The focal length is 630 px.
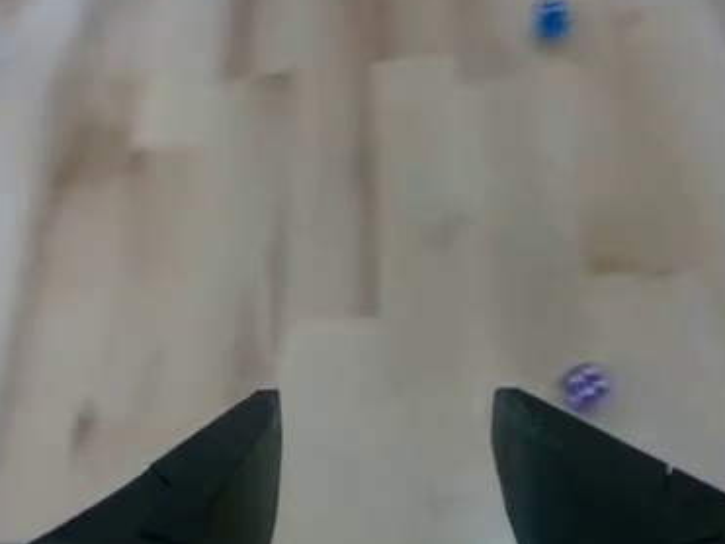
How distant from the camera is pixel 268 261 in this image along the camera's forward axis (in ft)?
0.958

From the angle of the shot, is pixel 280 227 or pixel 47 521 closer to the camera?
pixel 47 521

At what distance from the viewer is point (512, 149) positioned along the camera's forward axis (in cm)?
31.0

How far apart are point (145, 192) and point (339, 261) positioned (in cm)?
11.2

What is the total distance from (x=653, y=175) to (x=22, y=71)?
361mm

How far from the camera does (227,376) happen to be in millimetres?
264

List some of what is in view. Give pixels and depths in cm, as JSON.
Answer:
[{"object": "tiny blue die", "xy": [550, 18], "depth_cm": 34.0}, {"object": "tiny purple die", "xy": [585, 386], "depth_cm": 23.9}]

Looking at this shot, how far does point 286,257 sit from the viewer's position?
29.2 centimetres

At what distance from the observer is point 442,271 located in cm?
28.0

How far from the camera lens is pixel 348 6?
37.8cm

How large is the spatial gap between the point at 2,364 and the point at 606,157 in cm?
29.4

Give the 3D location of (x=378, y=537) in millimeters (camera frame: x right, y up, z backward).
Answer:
(5, -96, -225)

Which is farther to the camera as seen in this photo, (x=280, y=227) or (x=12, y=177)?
(x=12, y=177)

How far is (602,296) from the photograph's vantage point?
0.265 meters

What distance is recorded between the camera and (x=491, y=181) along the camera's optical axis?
30.2 cm

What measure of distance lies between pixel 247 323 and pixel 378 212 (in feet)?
0.263

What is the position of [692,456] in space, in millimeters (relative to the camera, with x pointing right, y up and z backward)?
(118, -67, -229)
